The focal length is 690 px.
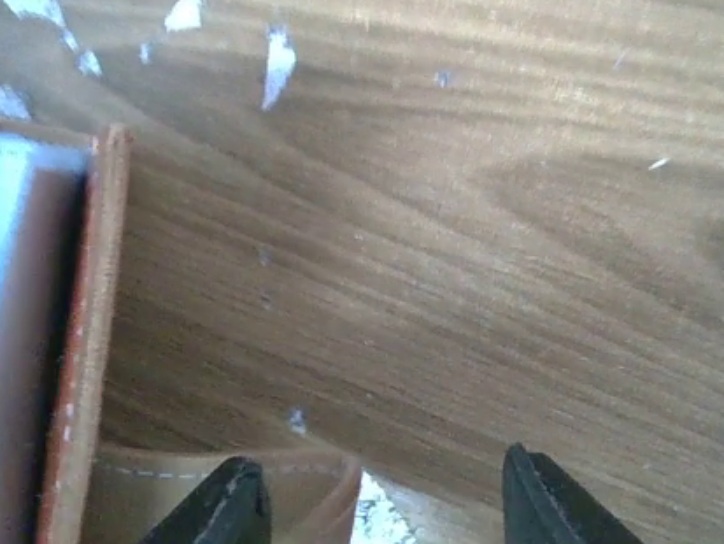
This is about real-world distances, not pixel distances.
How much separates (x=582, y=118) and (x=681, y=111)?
1.5 cm

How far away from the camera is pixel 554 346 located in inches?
4.48

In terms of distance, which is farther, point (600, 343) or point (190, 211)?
point (190, 211)

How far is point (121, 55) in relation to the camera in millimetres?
143

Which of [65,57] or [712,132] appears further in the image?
[65,57]

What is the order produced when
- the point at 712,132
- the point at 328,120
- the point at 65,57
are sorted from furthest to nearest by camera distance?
the point at 65,57 → the point at 328,120 → the point at 712,132

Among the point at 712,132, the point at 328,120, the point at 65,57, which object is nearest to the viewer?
the point at 712,132

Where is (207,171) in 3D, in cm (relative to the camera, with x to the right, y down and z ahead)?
(-3.0, -2.0, 13.6)

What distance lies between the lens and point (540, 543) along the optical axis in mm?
79

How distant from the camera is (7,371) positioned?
4.28 inches

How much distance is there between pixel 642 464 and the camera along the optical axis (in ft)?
0.358

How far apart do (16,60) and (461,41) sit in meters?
0.100

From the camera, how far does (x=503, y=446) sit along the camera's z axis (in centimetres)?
11.7

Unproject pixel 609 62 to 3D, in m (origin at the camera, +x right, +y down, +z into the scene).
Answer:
(0.041, -0.034, 0.110)

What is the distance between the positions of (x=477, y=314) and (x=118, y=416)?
0.078 metres

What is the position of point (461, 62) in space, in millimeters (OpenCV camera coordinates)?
(18, -37, 119)

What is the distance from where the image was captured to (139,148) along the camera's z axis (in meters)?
0.141

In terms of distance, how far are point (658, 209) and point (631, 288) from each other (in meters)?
0.013

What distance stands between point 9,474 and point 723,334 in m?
0.114

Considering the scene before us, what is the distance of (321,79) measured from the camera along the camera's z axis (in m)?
0.128

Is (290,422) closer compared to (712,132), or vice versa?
(712,132)

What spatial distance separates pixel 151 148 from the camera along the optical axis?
0.140 m
